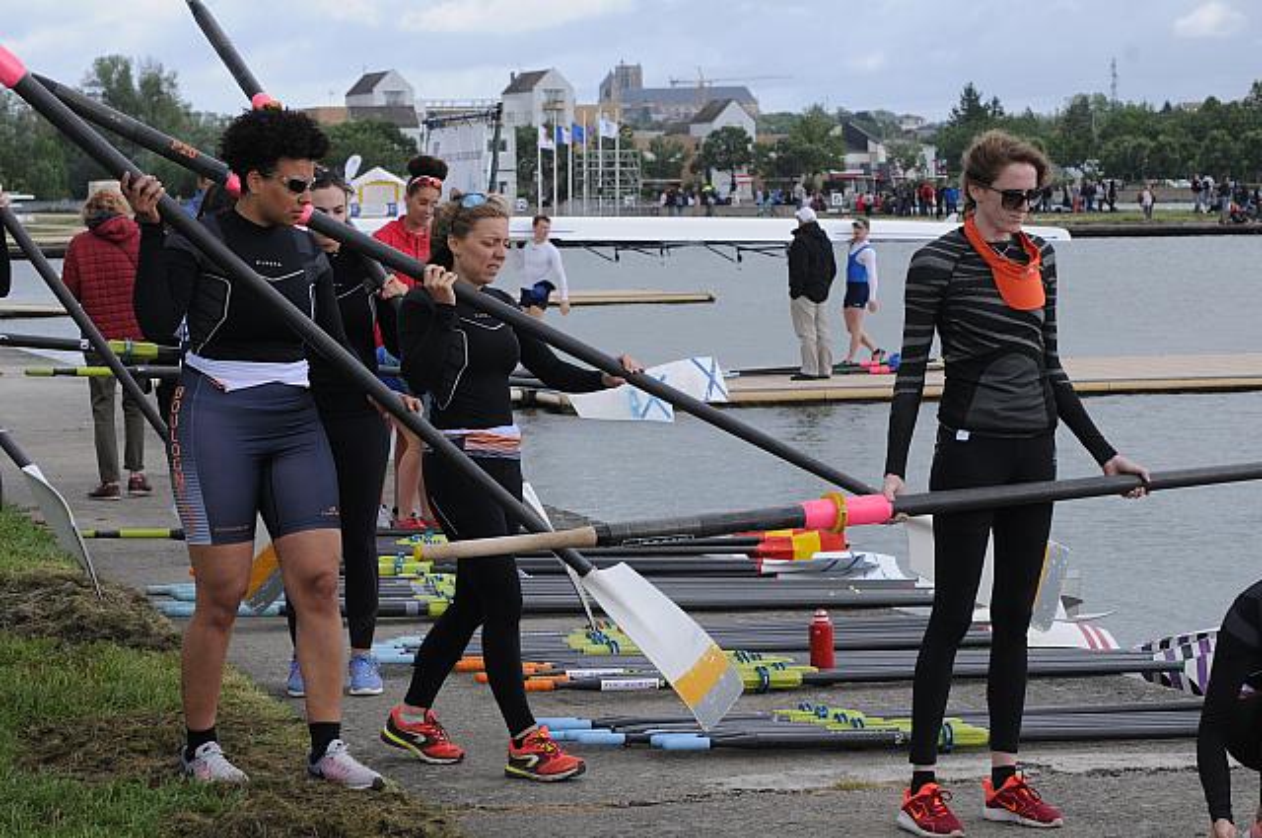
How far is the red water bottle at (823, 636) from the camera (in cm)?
825.0
